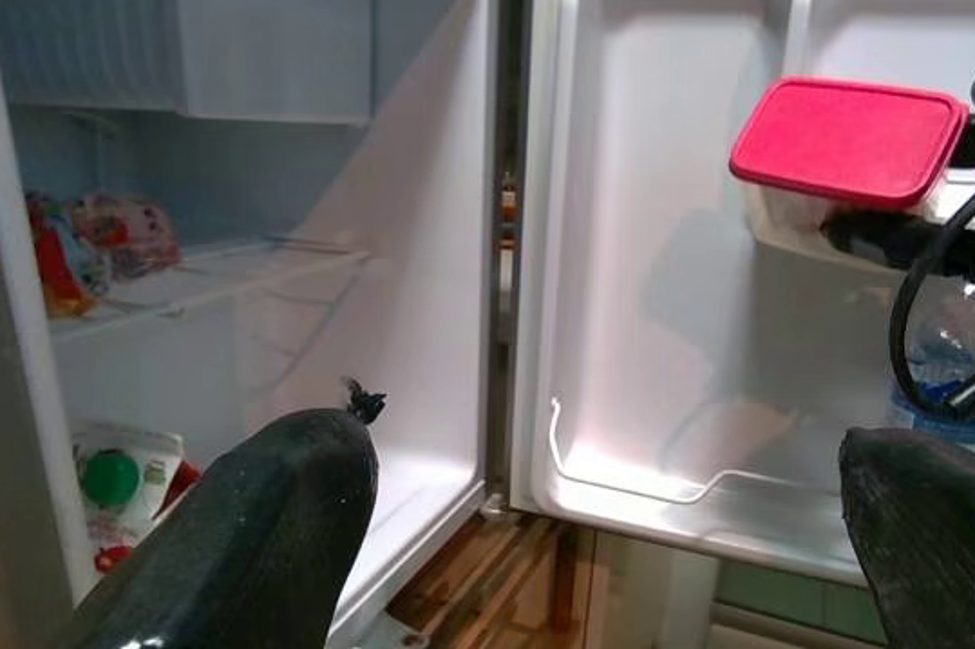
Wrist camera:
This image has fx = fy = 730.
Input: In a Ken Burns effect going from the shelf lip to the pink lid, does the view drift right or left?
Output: right
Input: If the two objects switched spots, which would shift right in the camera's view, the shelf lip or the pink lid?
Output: the shelf lip
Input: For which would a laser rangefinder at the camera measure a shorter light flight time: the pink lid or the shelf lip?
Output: the pink lid
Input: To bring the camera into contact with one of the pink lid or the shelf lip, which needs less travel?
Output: the pink lid
